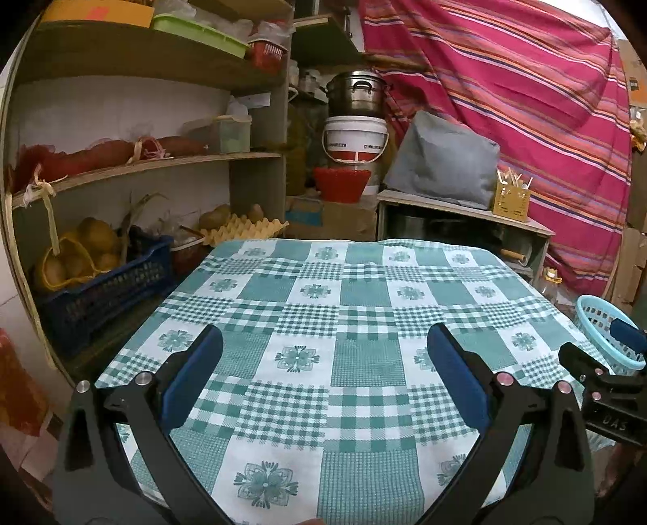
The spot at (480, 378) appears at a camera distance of 0.06 m.
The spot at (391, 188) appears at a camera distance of 1.09 m.
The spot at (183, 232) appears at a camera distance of 0.62 m.
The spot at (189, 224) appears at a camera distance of 0.80 m.
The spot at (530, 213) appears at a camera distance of 0.94 m.
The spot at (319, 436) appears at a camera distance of 0.17 m.
